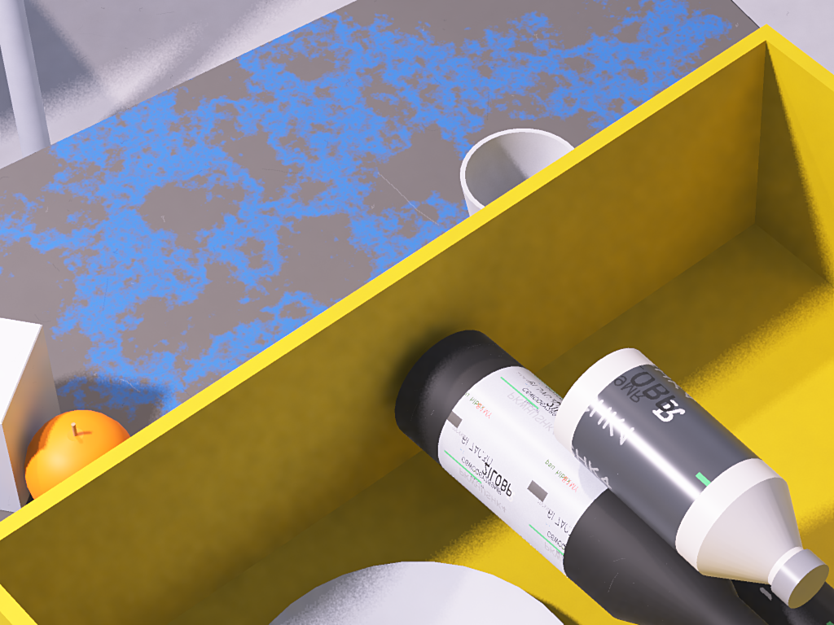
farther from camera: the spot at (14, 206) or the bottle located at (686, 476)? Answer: the spot at (14, 206)
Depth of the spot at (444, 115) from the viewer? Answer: roughly 212 cm
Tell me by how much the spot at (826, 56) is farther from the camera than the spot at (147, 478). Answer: roughly 134 cm
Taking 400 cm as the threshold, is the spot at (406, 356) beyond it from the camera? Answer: nope
